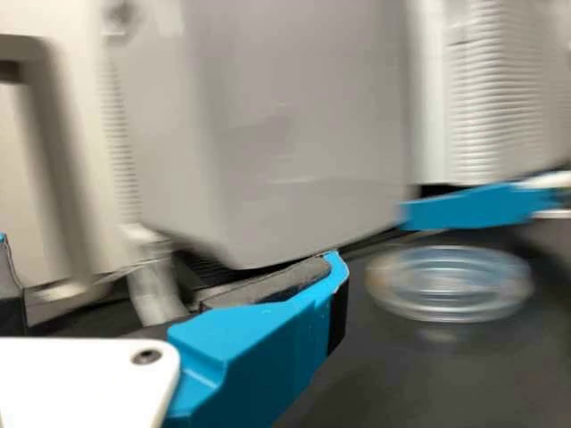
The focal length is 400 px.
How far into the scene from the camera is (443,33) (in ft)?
1.441
